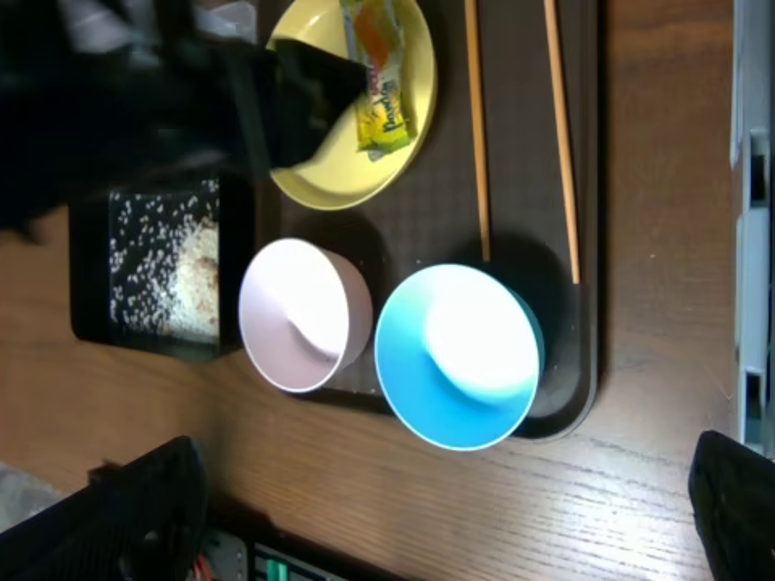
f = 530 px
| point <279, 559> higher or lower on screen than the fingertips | Lower |
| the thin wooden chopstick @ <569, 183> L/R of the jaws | Right |
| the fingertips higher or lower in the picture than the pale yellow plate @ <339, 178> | Lower |
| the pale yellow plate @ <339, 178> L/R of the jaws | Left |
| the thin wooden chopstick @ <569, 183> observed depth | 33.4 cm |
